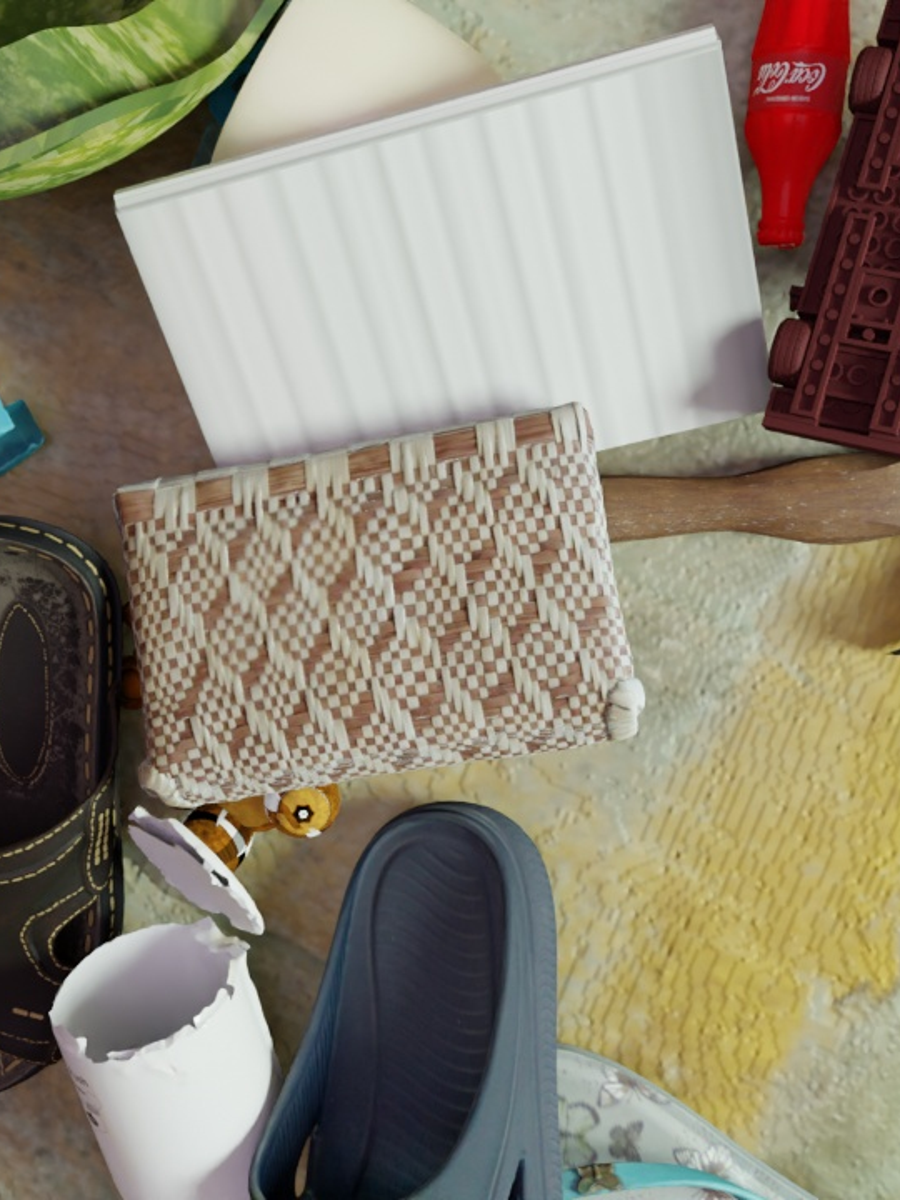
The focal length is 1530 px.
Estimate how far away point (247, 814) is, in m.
0.580
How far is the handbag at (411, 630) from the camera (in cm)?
56.3
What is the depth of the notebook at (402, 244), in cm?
55.0
